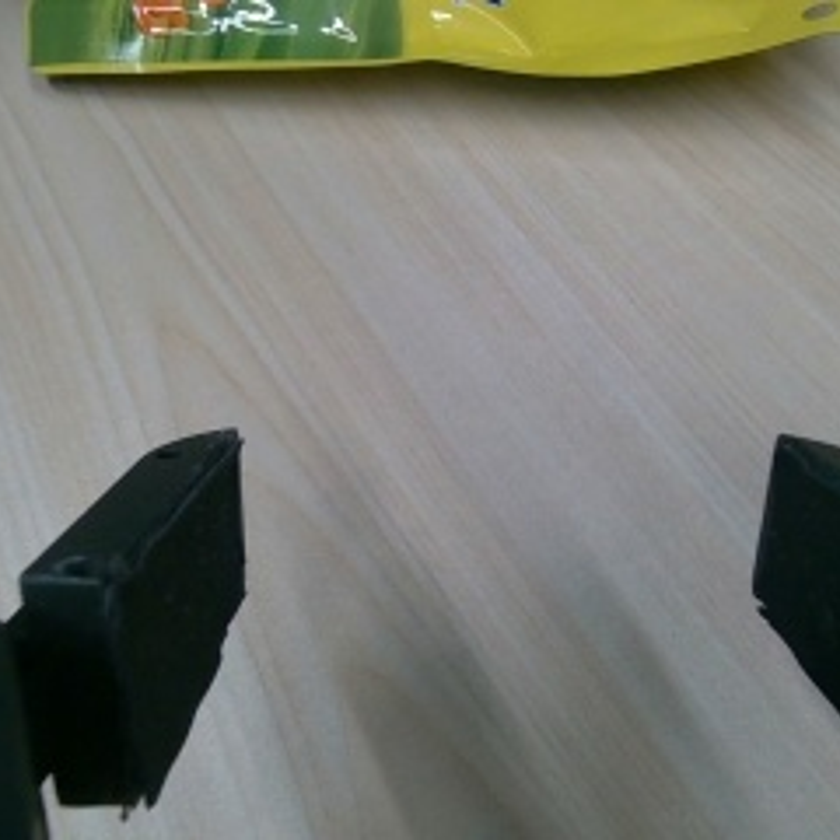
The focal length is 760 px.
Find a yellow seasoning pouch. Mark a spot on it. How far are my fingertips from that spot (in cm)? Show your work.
Where the fingertips would meet: pixel (486, 464), depth ≈ 11.2 cm
Yellow seasoning pouch: pixel (96, 36), depth ≈ 18.9 cm
Ahead = object depth - fingertip depth = 18.9 - 11.2 = 7.7 cm
Right of the fingertips ≈ -9.1 cm
Down from the fingertips ≈ -10.2 cm
Straight-line distance = √(ahead² + right² + down²) = √(7.7² + (-9.1)² + (-10.2)²) = 15.7 cm
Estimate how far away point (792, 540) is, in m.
0.09
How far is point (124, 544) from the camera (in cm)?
6.9
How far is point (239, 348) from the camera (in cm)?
16.1
